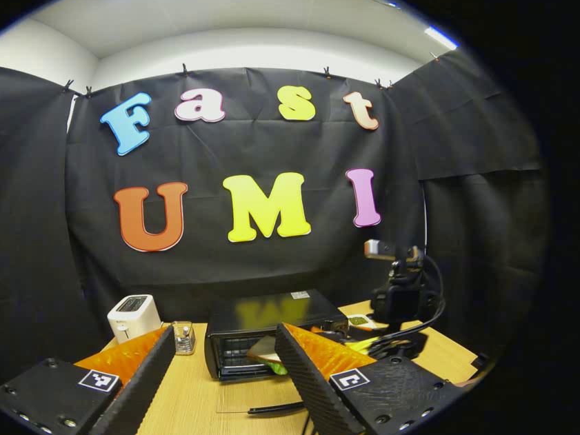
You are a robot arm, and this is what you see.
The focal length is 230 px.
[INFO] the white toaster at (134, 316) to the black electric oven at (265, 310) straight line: 363 millimetres
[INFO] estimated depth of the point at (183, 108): 738 millimetres
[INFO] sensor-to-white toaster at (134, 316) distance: 427 millimetres
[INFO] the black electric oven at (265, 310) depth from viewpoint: 490 millimetres
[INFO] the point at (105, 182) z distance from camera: 634 millimetres
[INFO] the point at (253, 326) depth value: 405 millimetres
